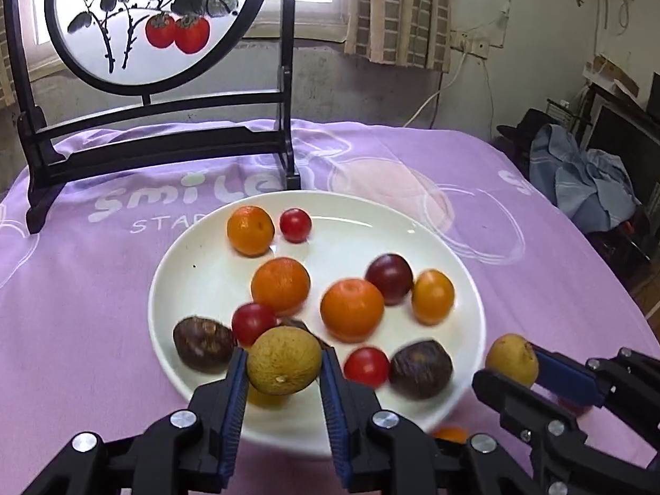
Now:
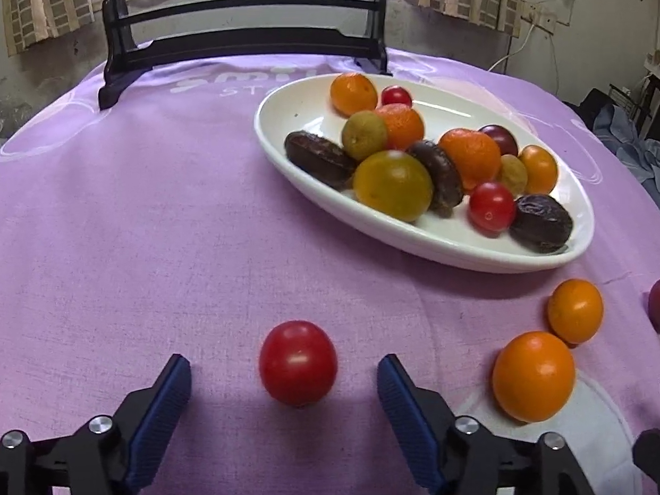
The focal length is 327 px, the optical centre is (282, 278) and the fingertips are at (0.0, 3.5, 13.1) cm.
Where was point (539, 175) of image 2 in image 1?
[431, 306]
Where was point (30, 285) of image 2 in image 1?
[7, 451]
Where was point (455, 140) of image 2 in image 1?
[335, 301]
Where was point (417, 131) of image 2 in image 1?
[301, 292]
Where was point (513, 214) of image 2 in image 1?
[387, 374]
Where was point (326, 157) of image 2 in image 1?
[204, 357]
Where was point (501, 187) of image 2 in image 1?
[376, 352]
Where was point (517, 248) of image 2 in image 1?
[395, 399]
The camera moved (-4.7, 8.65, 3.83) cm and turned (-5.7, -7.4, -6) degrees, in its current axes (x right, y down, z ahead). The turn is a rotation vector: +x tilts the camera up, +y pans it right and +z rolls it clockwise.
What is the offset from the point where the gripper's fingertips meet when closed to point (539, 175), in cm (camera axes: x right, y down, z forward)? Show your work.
Match in image 1: (431, 306)
Lens distortion: too large to triangulate
Estimated depth ≈ 17.4 cm
Right of the camera ≈ 18.6 cm
Down from the camera ≈ -7.5 cm
From the fingertips = (right, down, depth) - fingertips = (18.6, -7.5, 17.4) - (0.0, 3.5, 13.1) = (18.6, -11.0, 4.3) cm
Would closing now pinch that exact spot? no
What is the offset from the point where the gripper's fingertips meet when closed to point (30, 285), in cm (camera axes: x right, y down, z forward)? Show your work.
Match in image 1: (7, 451)
Lens distortion: too large to triangulate
Estimated depth ≈ 14.7 cm
Right of the camera ≈ -14.5 cm
Down from the camera ≈ 0.4 cm
From the fingertips = (right, down, depth) - fingertips = (-14.5, 0.4, 14.7) - (0.0, 3.5, 13.1) = (-14.5, -3.1, 1.6) cm
Would closing now pinch that exact spot? no
